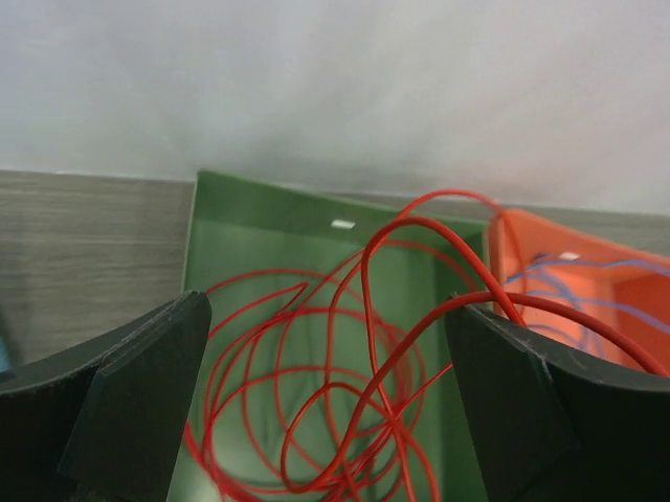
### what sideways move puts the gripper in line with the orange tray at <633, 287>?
right: 270 millimetres

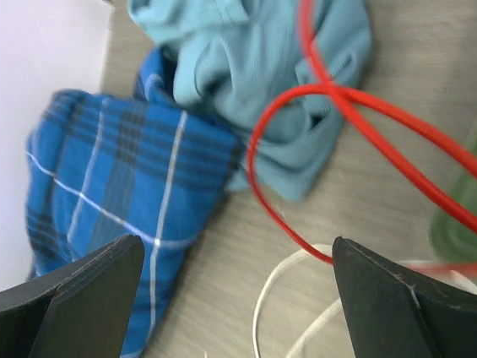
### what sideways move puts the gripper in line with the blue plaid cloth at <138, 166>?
left: 74 millimetres

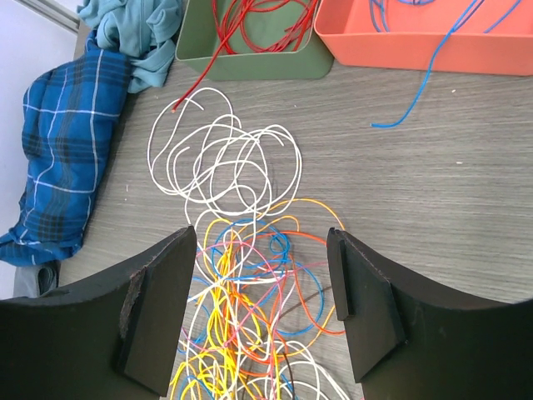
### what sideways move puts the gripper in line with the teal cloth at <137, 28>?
left: 183 millimetres

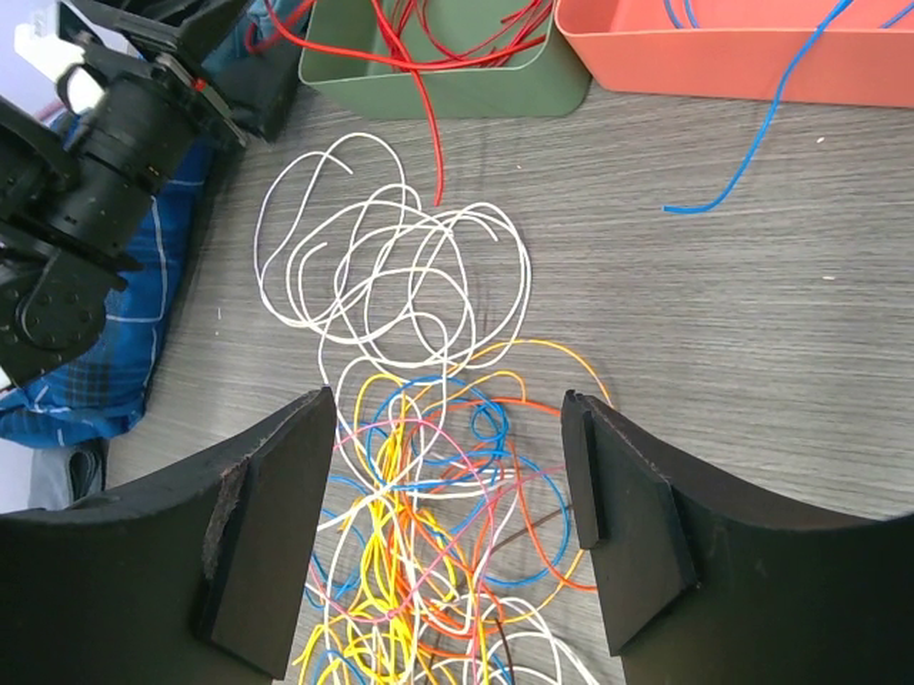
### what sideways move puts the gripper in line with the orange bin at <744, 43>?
right: 118 millimetres

